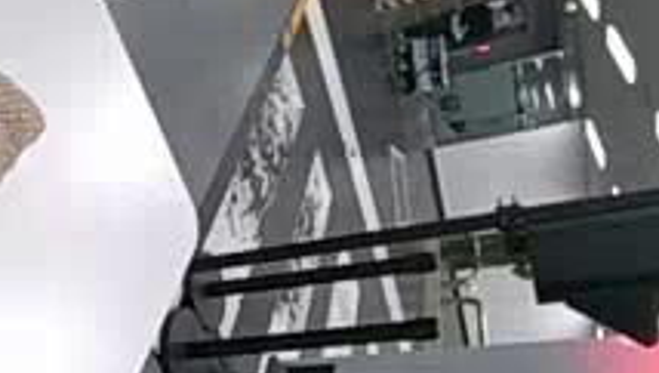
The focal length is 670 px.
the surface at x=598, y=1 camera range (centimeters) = 769.6
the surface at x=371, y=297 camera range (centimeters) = 588.8
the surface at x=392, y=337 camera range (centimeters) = 211.3
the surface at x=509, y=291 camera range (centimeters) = 1017.1
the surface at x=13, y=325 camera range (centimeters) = 41.4
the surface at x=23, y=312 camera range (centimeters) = 42.5
